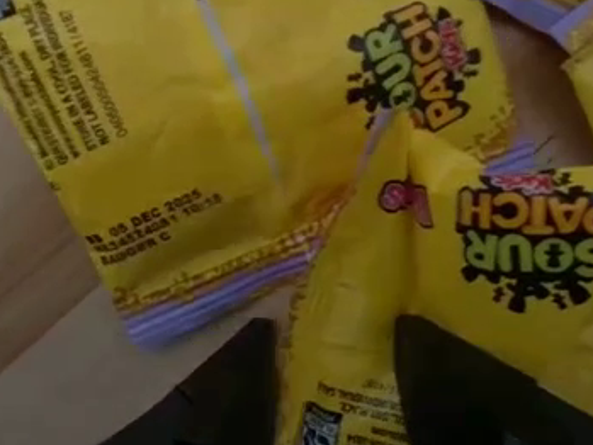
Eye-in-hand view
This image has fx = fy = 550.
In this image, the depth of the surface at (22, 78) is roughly 3.5 inches.
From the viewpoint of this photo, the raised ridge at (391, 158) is 3.4 inches away.
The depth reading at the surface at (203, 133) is 3.5 inches.
